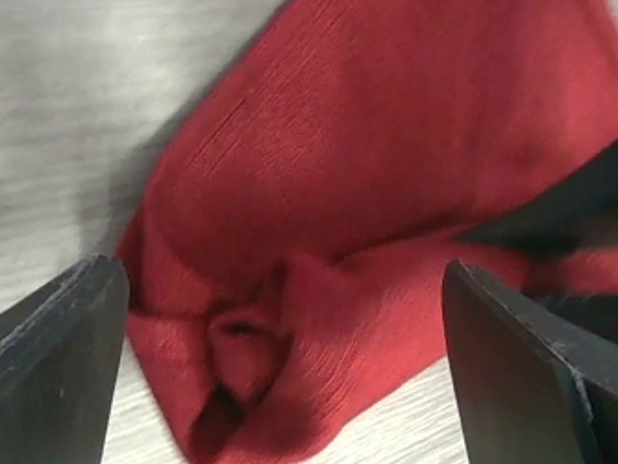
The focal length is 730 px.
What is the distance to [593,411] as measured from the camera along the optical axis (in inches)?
3.11

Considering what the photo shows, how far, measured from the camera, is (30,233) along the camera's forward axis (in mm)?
169

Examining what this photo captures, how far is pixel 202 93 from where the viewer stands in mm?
185

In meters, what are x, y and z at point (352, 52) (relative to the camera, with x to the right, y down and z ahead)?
(0.013, -0.052, 0.208)

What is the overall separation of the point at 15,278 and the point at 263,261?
0.067 m

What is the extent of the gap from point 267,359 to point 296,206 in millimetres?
45

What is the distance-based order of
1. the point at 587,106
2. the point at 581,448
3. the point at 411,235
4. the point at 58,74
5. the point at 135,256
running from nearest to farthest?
the point at 581,448 < the point at 58,74 < the point at 135,256 < the point at 411,235 < the point at 587,106

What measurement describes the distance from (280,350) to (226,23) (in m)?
0.086

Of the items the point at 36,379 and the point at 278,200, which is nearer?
the point at 36,379

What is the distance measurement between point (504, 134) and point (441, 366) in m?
0.093

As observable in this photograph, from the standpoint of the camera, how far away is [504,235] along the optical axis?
0.714ft

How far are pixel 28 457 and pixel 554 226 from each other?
0.158 m

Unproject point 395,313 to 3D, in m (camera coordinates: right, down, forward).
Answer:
(0.023, 0.021, 0.195)

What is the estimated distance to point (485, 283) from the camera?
0.414 feet

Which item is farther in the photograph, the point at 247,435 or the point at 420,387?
the point at 420,387

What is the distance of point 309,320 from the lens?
0.614ft

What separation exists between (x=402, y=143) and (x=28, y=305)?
0.143 m

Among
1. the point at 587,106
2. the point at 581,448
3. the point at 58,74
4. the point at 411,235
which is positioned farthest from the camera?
the point at 587,106

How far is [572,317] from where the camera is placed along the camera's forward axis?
7.57 inches

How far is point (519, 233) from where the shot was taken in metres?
0.215

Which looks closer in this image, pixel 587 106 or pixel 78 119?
pixel 78 119

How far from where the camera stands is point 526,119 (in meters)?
0.259

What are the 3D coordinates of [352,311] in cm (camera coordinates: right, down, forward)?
(1.1, 2.0, 19.0)
